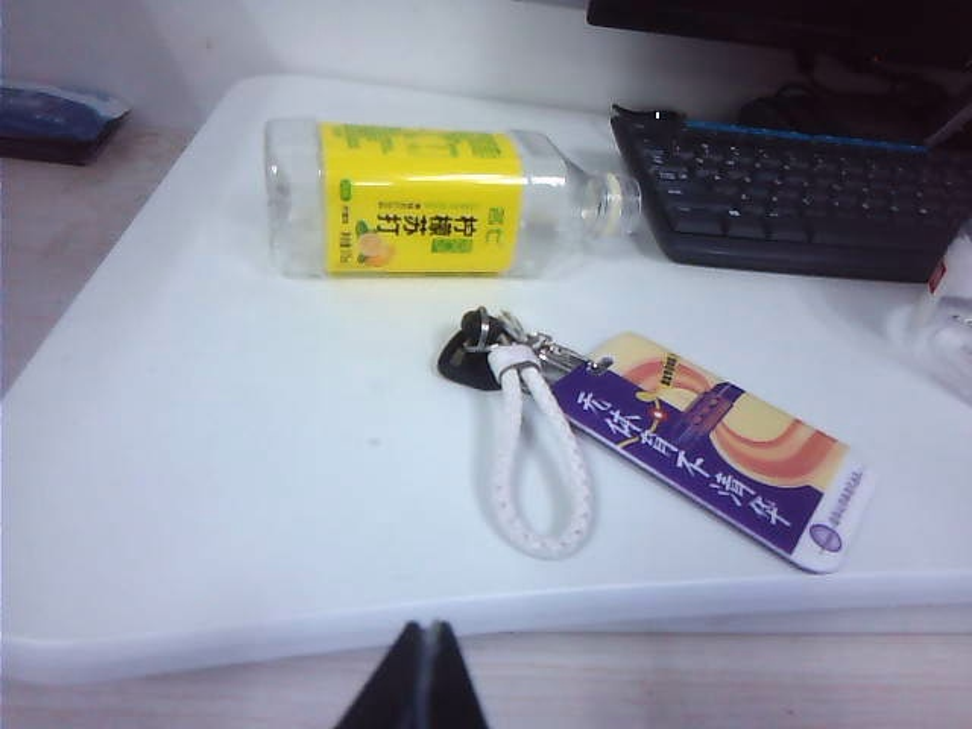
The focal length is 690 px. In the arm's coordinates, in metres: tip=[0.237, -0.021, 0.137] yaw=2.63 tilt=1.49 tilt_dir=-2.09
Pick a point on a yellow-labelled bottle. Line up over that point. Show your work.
Yellow-labelled bottle: at (433, 199)
Spot straight below the gripper: below the picture
Offset right in the picture ~ -0.019 m
Offset up in the picture ~ 0.221 m
Picture right, in the arm's axes = (cos(yaw), sin(yaw)) = (cos(2.63), sin(2.63)) = (-0.872, 0.490)
Picture up, in the arm's axes = (-sin(yaw), cos(yaw)) = (-0.490, -0.872)
Move = offset right * picture right + offset up * picture up = -0.019 * (-0.872, 0.490) + 0.221 * (-0.490, -0.872) = (-0.092, -0.202) m
Target = tip + move = (0.237, -0.021) + (-0.092, -0.202) = (0.145, -0.223) m
Length of the move = sqrt((-0.092)**2 + (-0.202)**2) = 0.222 m
Lined up before moving (within 0.02 m)? 0.222 >= 0.02, so no
